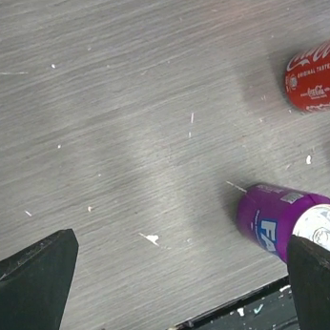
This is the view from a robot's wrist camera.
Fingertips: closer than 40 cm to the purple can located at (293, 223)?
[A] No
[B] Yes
B
